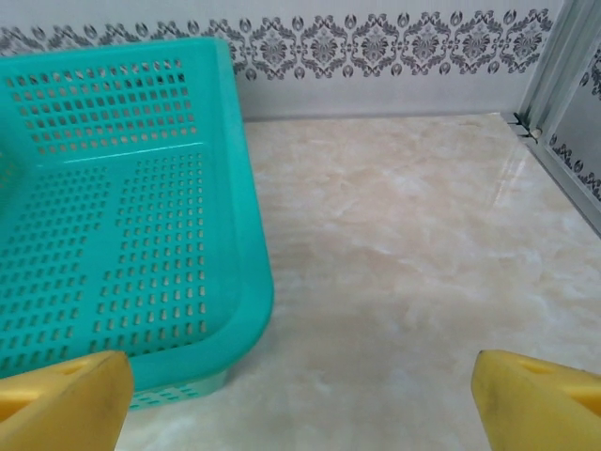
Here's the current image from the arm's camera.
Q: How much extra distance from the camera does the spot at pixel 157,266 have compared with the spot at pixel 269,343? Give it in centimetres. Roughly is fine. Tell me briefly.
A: Estimated 4 cm.
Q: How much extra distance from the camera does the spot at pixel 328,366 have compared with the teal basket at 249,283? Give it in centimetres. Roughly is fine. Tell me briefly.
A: Estimated 8 cm.
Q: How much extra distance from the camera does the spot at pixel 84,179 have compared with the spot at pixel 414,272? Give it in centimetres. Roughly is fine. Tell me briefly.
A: Estimated 9 cm.
